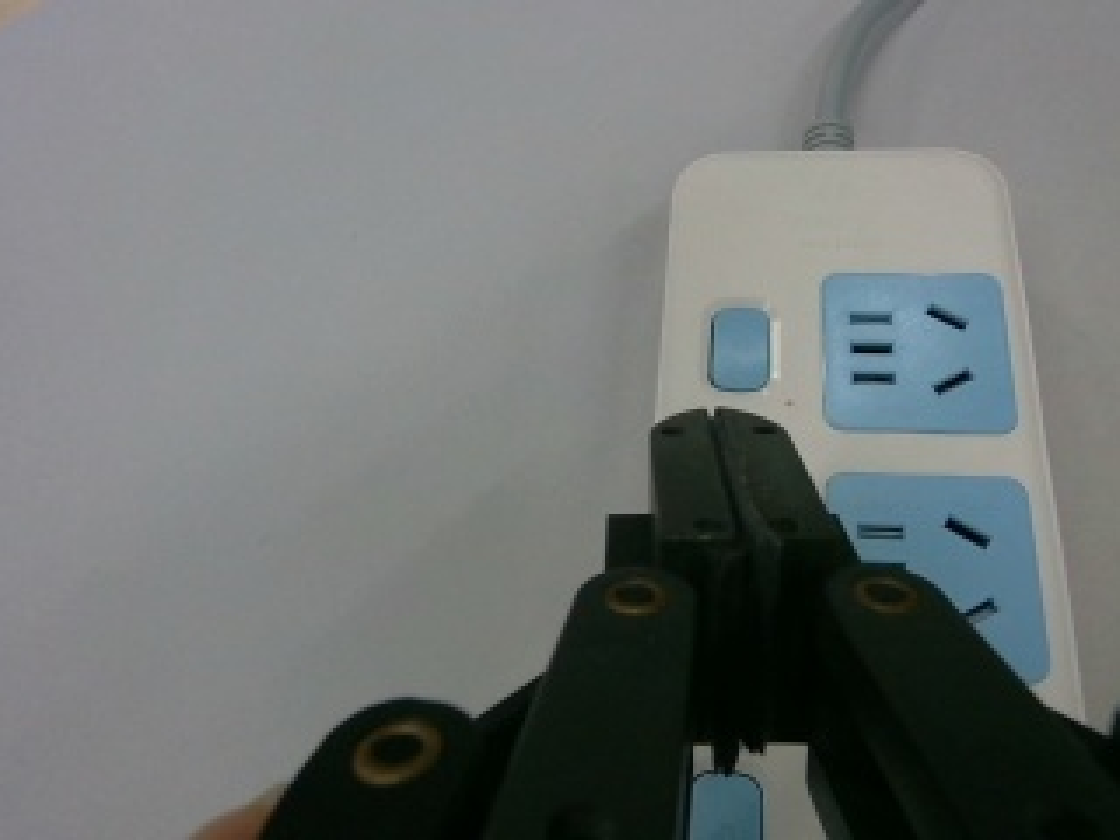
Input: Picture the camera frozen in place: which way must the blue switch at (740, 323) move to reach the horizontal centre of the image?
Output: left
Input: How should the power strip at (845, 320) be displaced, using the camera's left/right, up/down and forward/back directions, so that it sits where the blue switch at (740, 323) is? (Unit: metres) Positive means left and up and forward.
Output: (0.020, 0.000, 0.003)
